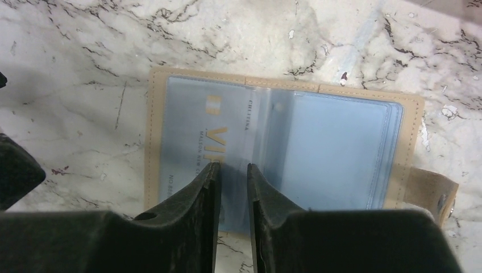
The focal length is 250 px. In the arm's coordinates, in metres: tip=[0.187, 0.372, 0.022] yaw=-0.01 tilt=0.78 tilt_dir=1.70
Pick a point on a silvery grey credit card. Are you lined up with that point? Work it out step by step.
Silvery grey credit card: pixel (190, 131)
Going straight down, the gripper lands at: (235, 166)
Error right in the picture ≈ -0.029 m
Error up in the picture ≈ 0.023 m
Picture right, in the arm's axes = (cos(yaw), sin(yaw)) = (cos(-0.01), sin(-0.01)) = (1.000, -0.010)
Picture up, in the arm's axes = (-sin(yaw), cos(yaw)) = (0.010, 1.000)
Move = error right * picture right + error up * picture up = -0.029 * (1.000, -0.010) + 0.023 * (0.010, 1.000) = (-0.029, 0.023) m
Goal = tip + move = (0.187, 0.372) + (-0.029, 0.023) = (0.158, 0.395) m
Length of the move = sqrt((-0.029)^2 + 0.023^2) = 0.037 m
Lined up (within 0.02 m)? 0.037 >= 0.02, so no
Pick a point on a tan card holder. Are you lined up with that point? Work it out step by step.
Tan card holder: pixel (153, 142)
Going straight down, the gripper lands at: (235, 166)
Error right in the picture ≈ -0.054 m
Error up in the picture ≈ 0.014 m
Picture right, in the arm's axes = (cos(yaw), sin(yaw)) = (cos(-0.01), sin(-0.01)) = (1.000, -0.010)
Picture up, in the arm's axes = (-sin(yaw), cos(yaw)) = (0.010, 1.000)
Move = error right * picture right + error up * picture up = -0.054 * (1.000, -0.010) + 0.014 * (0.010, 1.000) = (-0.054, 0.015) m
Goal = tip + move = (0.187, 0.372) + (-0.054, 0.015) = (0.133, 0.387) m
Length of the move = sqrt((-0.054)^2 + 0.015^2) = 0.056 m
Lined up (within 0.02 m)? 0.056 >= 0.02, so no
